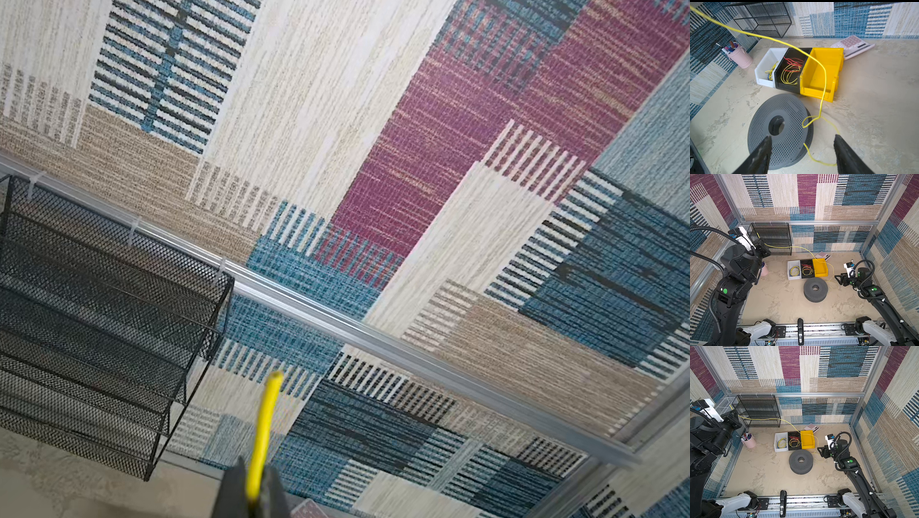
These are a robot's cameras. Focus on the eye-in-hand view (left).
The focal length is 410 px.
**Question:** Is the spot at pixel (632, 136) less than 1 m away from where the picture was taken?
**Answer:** Yes

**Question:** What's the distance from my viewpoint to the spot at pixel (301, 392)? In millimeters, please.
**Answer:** ~751 mm

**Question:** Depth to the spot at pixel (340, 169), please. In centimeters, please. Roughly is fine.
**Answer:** ~57 cm

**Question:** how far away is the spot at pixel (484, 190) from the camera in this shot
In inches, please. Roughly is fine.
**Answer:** ~25 in

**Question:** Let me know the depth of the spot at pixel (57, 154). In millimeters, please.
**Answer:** ~490 mm

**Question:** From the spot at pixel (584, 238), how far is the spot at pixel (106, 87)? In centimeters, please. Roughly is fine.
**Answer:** ~70 cm

